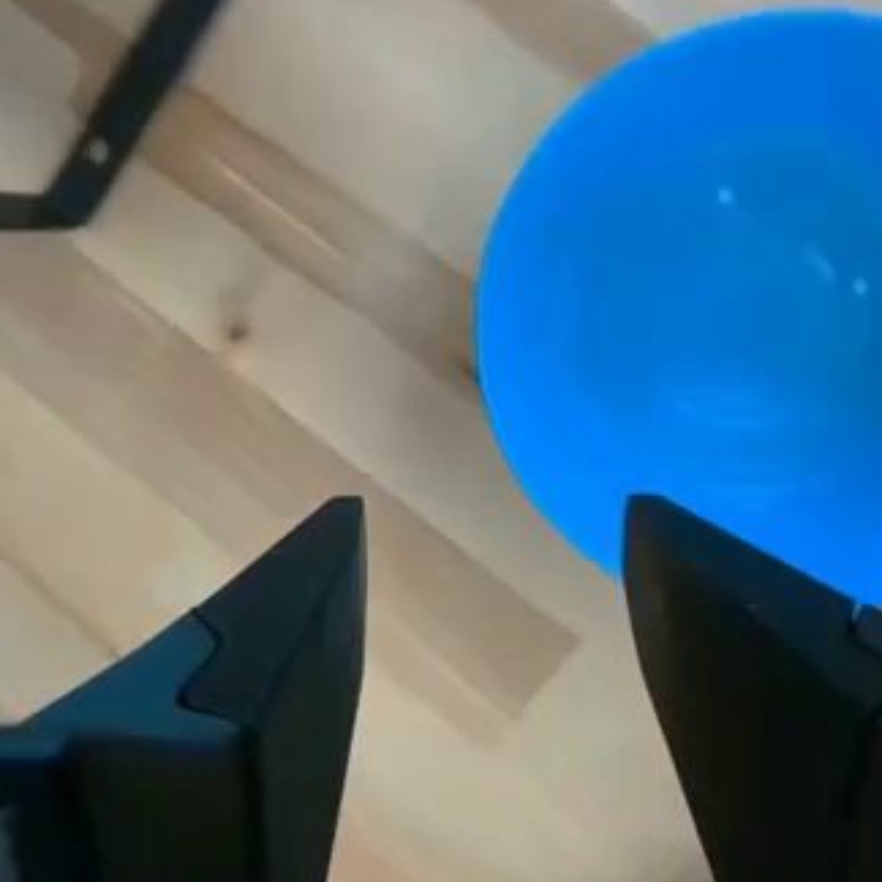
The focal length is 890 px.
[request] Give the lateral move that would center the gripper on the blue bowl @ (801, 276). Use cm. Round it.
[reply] 8 centimeters right.
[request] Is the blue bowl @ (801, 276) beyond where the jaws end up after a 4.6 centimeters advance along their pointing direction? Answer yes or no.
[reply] Yes.
